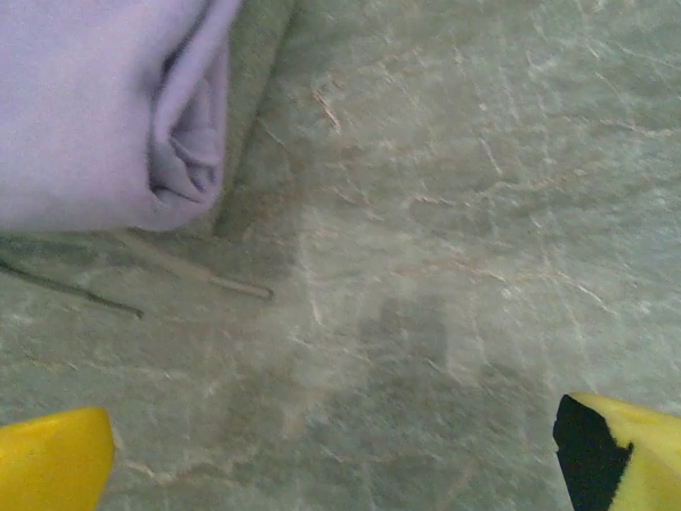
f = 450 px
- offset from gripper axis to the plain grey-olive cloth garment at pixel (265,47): Left: 2.3 centimetres and up: 6.9 centimetres
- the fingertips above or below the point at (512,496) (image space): Above
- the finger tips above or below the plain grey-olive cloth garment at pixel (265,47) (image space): Below
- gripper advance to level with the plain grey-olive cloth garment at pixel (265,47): 10.0 centimetres
